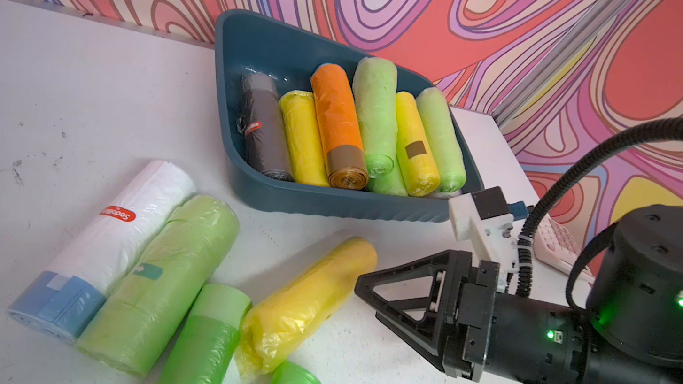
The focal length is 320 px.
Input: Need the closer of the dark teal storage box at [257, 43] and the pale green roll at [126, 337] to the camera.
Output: pale green roll
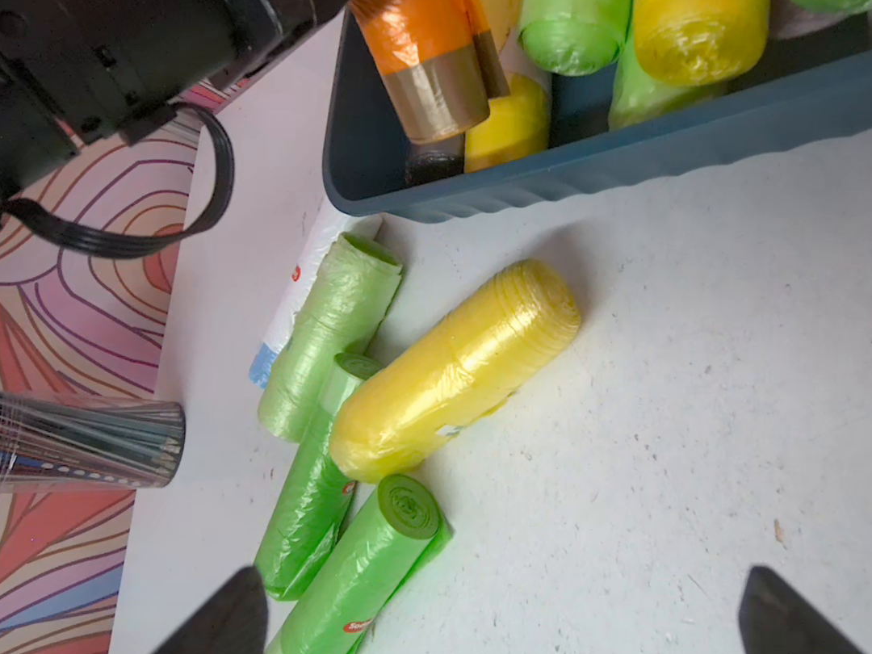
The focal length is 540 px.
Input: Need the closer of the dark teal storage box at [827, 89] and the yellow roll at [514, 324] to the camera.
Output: dark teal storage box
